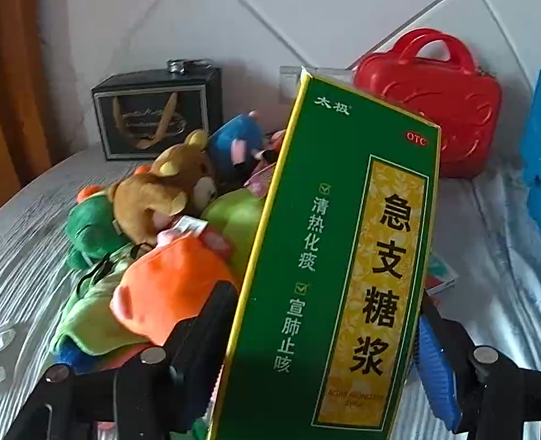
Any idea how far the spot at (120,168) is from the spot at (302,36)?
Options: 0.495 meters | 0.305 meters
0.495 meters
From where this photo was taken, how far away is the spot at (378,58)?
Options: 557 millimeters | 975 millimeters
557 millimeters
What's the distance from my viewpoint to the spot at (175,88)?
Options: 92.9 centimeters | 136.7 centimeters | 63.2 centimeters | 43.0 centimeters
63.2 centimeters
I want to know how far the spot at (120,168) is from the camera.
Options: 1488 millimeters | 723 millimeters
723 millimeters
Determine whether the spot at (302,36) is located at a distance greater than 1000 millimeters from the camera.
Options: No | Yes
No
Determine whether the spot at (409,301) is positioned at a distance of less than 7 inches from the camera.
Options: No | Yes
Yes
